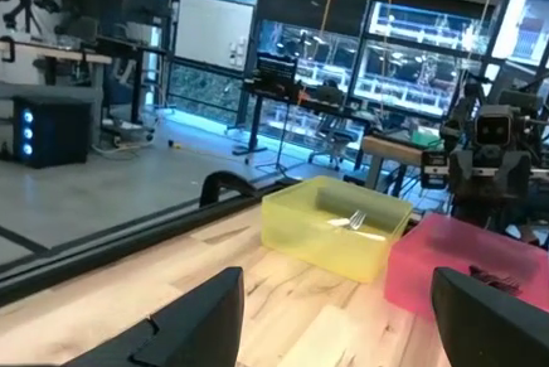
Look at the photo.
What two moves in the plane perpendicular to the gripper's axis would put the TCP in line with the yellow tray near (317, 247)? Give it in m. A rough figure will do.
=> right by 0.01; down by 0.18
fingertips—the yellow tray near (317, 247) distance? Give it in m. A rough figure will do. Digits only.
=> 0.44
